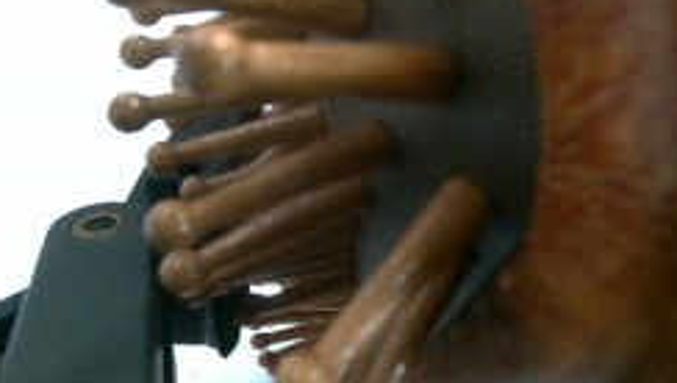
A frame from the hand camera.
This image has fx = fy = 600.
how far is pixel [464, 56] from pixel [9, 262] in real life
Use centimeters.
approximately 20 cm
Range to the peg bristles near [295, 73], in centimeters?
approximately 6 cm
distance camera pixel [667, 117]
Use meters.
approximately 0.05 m
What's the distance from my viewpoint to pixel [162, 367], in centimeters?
approximately 7 cm
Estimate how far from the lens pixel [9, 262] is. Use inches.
approximately 8 in
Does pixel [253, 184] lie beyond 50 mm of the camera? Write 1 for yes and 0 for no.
1
